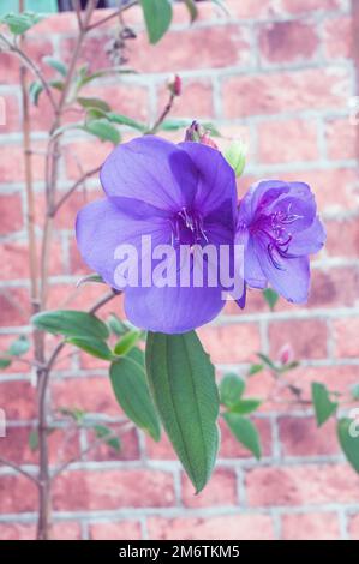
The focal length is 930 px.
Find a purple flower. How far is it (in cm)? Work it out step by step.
Pixel: (162, 215)
Opposite edges: (157, 330), (162, 141)
Apparent span = √((162 − 157)² + (330 − 141)²) = 189 px
Real span ≈ 8.8 cm
Distance from the camera = focal length × real span / apparent span = 930 × 8.8 / 189 = 43.3 cm
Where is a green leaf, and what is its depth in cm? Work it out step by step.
Pixel: (185, 400)
Opposite edges: (171, 335), (204, 485)
Apparent span = √((204 − 171)² + (485 − 335)²) = 154 px
Real span ≈ 7.5 cm
Distance from the camera = focal length × real span / apparent span = 930 × 7.5 / 154 = 45.3 cm
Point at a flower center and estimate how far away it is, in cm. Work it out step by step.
Pixel: (187, 228)
Opposite edges: (183, 208), (191, 245)
Apparent span = √((191 − 183)² + (245 − 208)²) = 38 px
Real span ≈ 1.8 cm
Distance from the camera = focal length × real span / apparent span = 930 × 1.8 / 38 = 44.1 cm
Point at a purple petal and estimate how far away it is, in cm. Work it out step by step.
Pixel: (172, 307)
Opposite edges: (125, 309), (222, 306)
Apparent span = √((222 − 125)² + (309 − 306)²) = 97 px
Real span ≈ 4.5 cm
Distance from the camera = focal length × real span / apparent span = 930 × 4.5 / 97 = 43.1 cm
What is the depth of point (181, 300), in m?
0.43
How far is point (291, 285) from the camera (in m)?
0.45
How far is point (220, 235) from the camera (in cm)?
43.6
